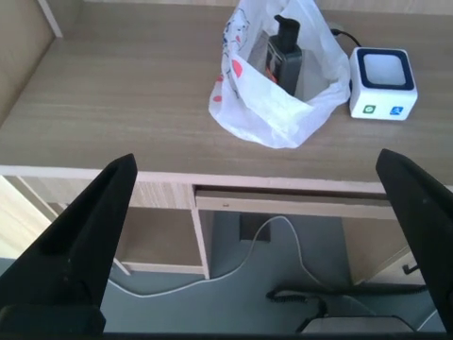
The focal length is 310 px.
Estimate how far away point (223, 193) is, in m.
0.555
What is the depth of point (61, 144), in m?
0.486
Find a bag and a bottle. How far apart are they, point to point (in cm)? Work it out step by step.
Bag: pixel (271, 118), depth ≈ 43.8 cm
Bottle: pixel (284, 55), depth ≈ 46.7 cm
Difference across the image ≈ 10.4 cm
Depth difference = 46.7 - 43.8 = 2.9 cm
Distance = sqrt(difference across the image^2 + depth difference^2) = sqrt(10.4^2 + 2.9^2) = 10.8 cm
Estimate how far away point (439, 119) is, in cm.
53.3
